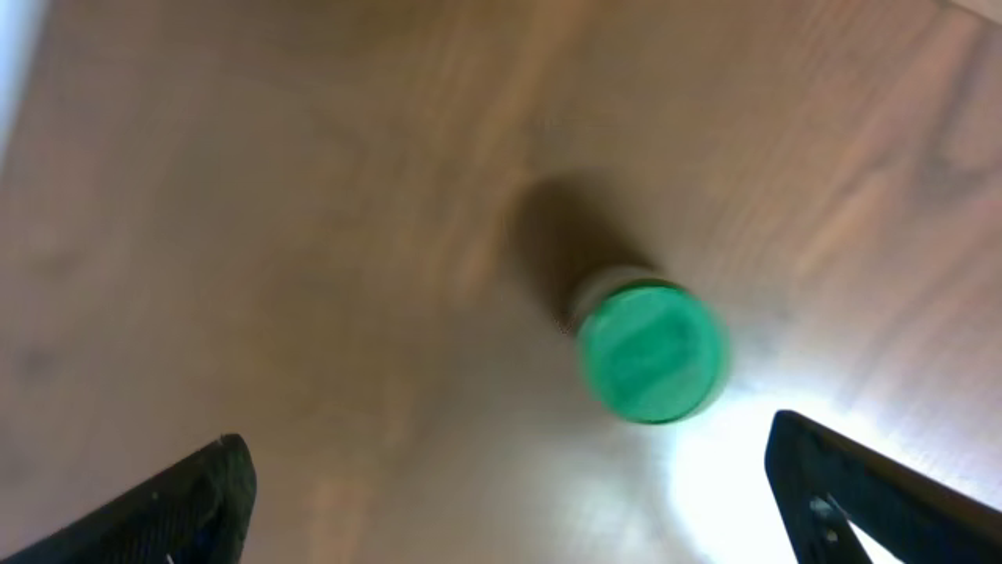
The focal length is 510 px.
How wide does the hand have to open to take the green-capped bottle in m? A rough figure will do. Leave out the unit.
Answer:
0.07
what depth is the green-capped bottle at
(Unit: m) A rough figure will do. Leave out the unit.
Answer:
0.24
